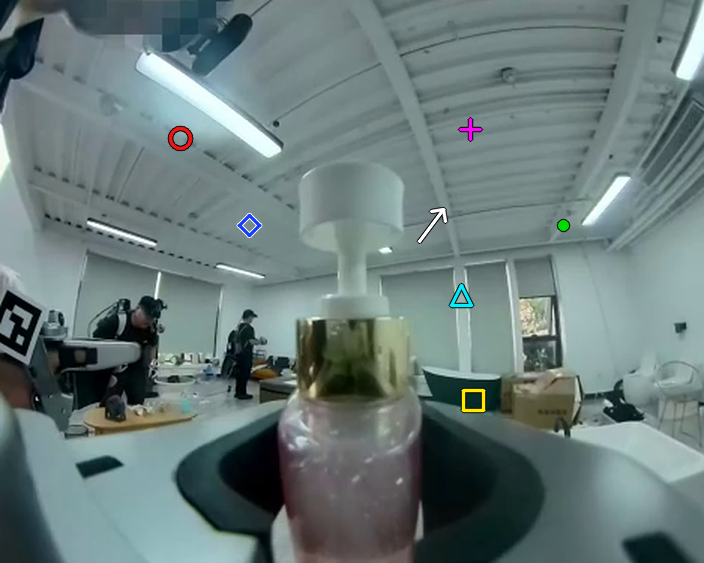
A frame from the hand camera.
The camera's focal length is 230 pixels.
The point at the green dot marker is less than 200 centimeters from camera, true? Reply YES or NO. NO
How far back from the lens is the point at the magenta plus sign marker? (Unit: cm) 164 centimeters
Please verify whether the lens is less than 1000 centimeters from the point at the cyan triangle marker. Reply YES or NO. YES
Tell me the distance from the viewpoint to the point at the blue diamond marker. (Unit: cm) 342 centimeters
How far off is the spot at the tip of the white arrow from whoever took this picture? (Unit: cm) 258 centimeters
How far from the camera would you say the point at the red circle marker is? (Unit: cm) 164 centimeters
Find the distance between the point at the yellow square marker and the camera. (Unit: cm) 294 centimeters
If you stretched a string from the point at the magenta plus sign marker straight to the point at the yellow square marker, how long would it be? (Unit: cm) 348 centimeters
